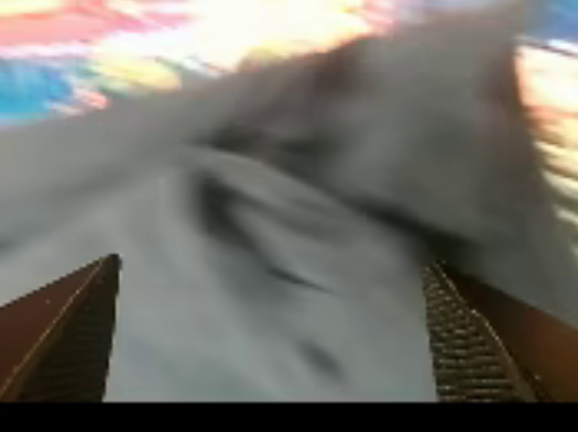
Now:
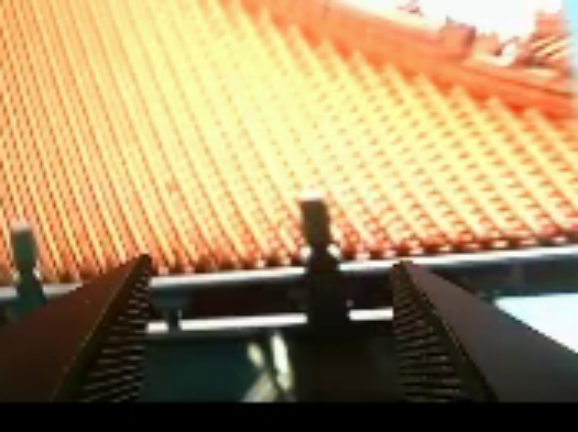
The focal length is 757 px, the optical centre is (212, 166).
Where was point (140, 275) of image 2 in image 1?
on the gripper
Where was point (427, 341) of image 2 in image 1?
on the gripper
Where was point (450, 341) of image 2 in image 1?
on the gripper
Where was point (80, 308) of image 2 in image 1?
on the gripper
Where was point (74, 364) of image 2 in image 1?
on the gripper
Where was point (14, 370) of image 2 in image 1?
on the gripper
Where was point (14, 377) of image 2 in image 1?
on the gripper
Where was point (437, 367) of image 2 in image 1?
on the gripper
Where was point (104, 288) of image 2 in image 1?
on the gripper
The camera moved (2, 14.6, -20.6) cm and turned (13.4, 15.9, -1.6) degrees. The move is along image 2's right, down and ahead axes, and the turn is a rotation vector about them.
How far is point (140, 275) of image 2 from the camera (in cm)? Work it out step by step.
Match in image 1: it moves with the camera, so can't triangulate
Estimated depth ≈ 15.8 cm
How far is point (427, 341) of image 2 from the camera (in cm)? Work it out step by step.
Match in image 1: it moves with the camera, so can't triangulate
Estimated depth ≈ 14.1 cm
